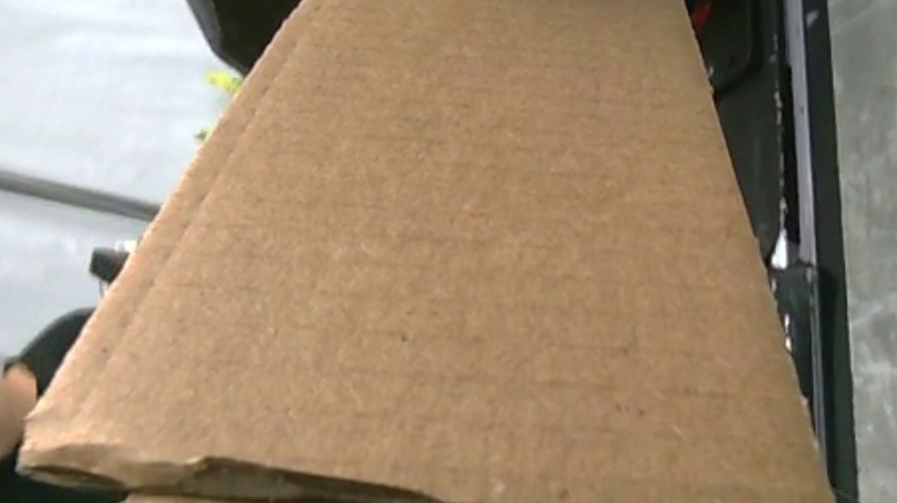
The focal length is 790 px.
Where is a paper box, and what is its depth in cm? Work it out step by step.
Position in the image: (434, 372)
Endpoints: (64, 364), (790, 364)
Span in the image = 790 - 64 = 726 px
Physical span ≈ 5.2 cm
Distance = focal length · physical span / span in the image = 790 · 5.2 / 726 = 5.7 cm
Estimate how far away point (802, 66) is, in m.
0.411
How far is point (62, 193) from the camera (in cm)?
212.1
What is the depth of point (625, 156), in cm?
7.6
